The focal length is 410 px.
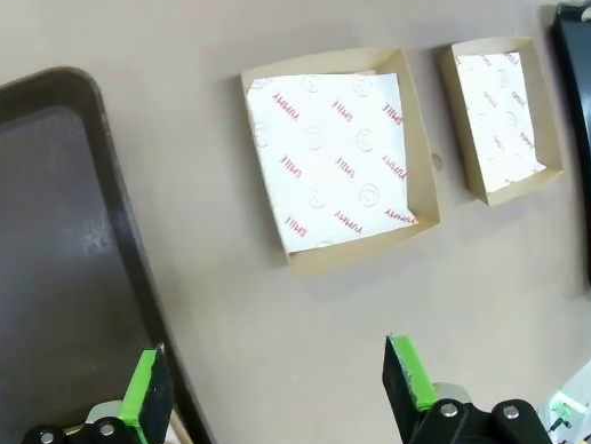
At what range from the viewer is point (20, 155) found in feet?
0.781

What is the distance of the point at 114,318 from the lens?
0.880 ft

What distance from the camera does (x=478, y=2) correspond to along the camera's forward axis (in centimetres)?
35.8

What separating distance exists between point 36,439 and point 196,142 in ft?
0.755

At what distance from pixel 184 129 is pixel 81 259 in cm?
11.5

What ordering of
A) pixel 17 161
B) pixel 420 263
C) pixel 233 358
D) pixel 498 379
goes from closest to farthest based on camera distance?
pixel 17 161 → pixel 233 358 → pixel 420 263 → pixel 498 379

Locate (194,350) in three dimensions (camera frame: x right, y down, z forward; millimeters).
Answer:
(-74, 96, 293)

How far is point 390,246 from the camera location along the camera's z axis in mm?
314

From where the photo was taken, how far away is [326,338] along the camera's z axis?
0.327 metres

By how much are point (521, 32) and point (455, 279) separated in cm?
28.4

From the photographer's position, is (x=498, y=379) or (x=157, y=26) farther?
(x=498, y=379)

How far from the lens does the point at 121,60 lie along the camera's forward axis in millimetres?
258

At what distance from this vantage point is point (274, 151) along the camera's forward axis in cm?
29.8

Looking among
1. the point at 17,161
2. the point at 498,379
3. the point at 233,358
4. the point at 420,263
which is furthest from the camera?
the point at 498,379

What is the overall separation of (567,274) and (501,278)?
0.436 feet

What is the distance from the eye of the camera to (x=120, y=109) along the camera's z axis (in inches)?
10.30

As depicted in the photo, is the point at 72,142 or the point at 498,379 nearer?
the point at 72,142

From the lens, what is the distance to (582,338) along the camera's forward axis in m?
0.466

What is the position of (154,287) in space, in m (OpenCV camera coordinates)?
(-0.096, 0.045, 0.270)

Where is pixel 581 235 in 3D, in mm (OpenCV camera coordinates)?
(363, 16, 439)

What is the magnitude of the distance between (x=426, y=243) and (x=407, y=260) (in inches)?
0.98

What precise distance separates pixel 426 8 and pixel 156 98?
0.839ft

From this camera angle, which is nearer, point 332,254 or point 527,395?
point 332,254
